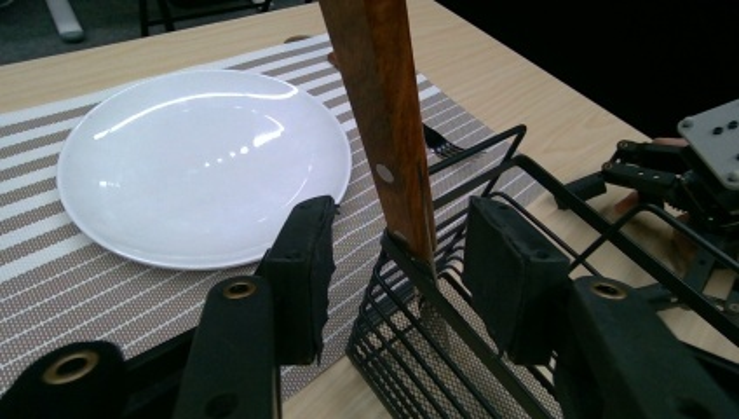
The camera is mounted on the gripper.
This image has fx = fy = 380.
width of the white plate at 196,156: 8 in.
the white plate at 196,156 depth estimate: 11 in.
